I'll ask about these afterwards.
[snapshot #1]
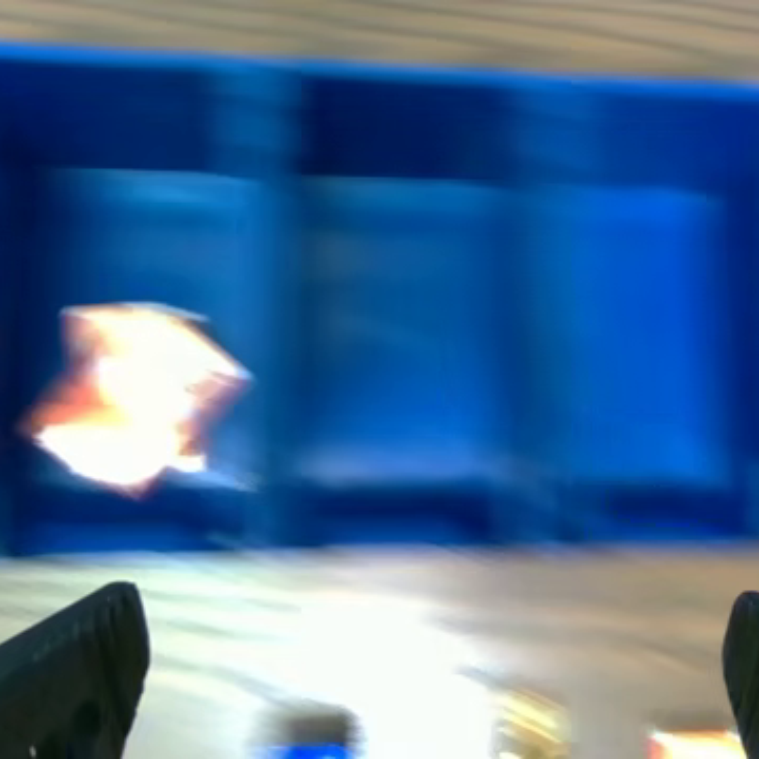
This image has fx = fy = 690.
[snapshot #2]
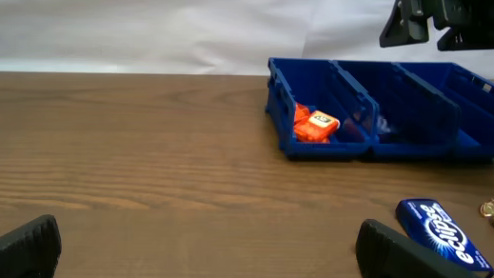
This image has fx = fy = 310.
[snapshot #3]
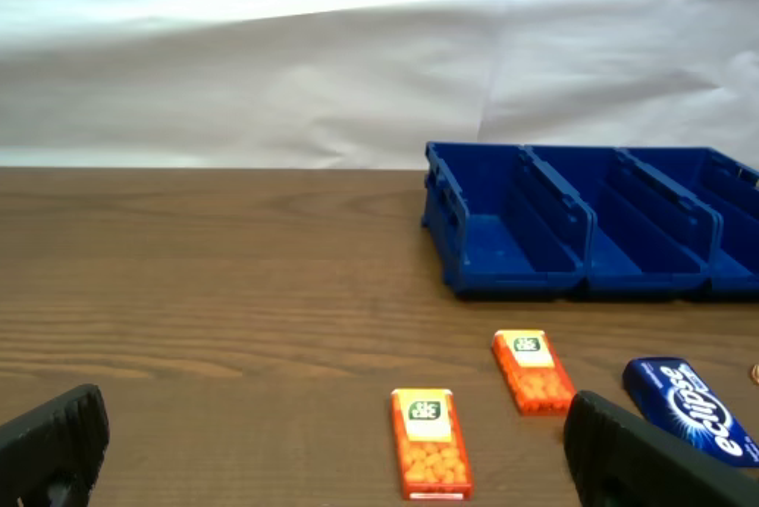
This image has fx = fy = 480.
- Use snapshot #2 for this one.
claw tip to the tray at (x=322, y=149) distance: 12.5 inches
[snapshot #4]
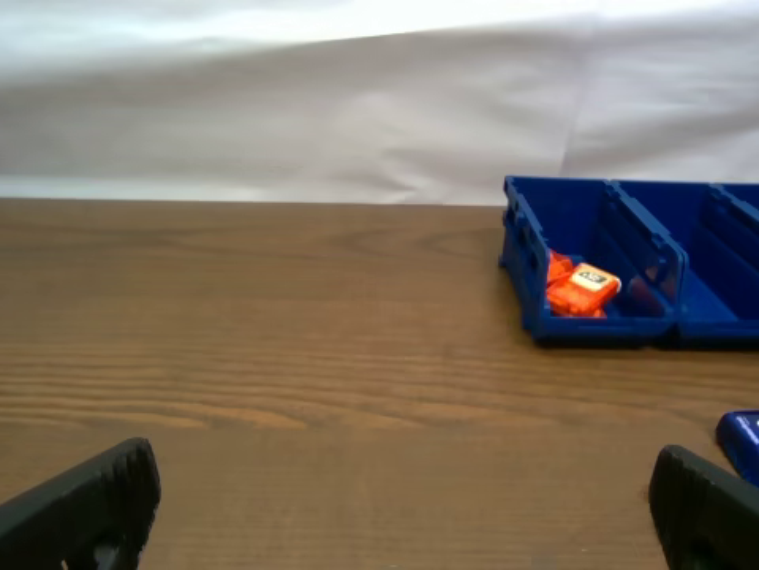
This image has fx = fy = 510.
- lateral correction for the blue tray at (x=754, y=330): Right
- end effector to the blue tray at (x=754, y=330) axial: 10.5 inches
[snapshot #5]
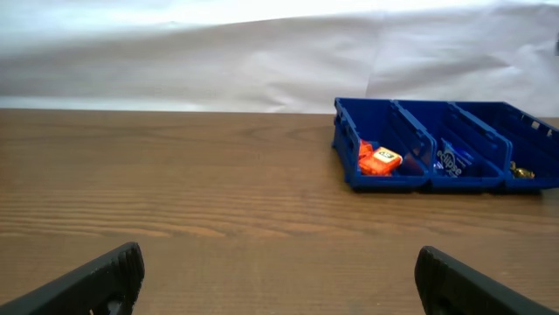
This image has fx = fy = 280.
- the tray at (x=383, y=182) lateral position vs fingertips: Right 5.1 inches
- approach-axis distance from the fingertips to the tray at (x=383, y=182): 10.3 inches
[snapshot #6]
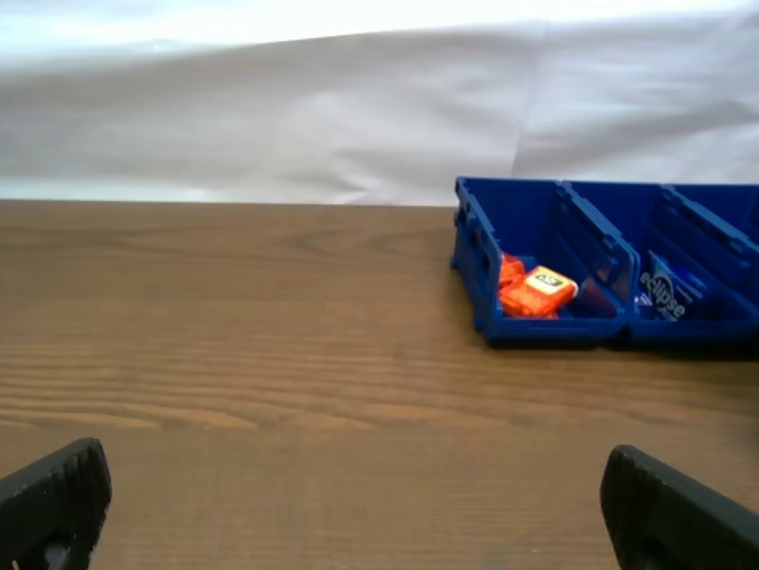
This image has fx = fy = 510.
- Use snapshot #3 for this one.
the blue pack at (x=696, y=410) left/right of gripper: Right
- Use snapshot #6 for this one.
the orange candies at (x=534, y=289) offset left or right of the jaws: Right 5.2 inches
